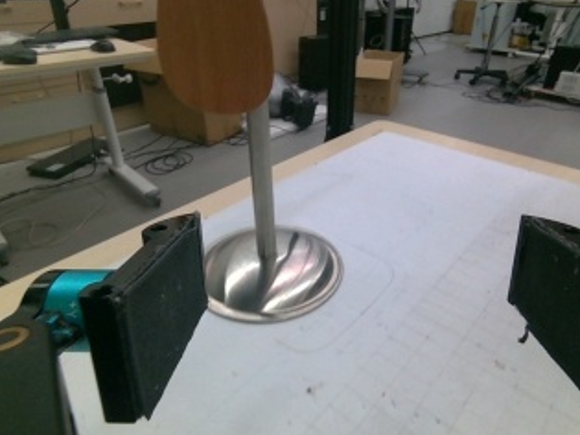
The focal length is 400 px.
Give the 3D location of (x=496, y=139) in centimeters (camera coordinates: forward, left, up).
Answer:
(247.4, -132.8, 50.4)

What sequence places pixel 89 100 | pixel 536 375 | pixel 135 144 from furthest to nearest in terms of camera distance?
pixel 135 144, pixel 89 100, pixel 536 375

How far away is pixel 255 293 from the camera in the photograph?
1.187 ft

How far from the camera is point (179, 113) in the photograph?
2425mm

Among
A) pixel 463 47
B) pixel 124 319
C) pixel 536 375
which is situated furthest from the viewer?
pixel 463 47

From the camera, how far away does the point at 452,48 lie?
5.113 metres

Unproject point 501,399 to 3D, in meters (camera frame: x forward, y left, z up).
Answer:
(0.270, -0.149, -0.128)

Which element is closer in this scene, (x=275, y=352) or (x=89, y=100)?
(x=275, y=352)

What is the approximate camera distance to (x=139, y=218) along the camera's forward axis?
1.727m

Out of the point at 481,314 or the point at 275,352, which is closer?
the point at 275,352

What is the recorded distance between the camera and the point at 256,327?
0.337 metres

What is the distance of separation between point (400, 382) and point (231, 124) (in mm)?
2380

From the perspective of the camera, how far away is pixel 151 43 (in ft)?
7.936

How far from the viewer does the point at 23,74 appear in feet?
4.196

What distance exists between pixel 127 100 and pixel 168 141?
1.388 feet

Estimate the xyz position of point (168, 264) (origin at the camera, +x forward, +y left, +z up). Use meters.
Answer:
(0.082, 0.024, -0.009)

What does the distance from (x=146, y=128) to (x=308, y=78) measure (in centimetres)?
140.4

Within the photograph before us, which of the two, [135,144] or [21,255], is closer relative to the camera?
[21,255]

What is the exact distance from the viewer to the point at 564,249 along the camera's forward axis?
7.7 centimetres

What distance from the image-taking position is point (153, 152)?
2343mm

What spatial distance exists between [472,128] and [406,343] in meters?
2.682

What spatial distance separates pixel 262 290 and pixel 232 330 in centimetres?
4.7

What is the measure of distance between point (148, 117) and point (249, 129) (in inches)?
99.72
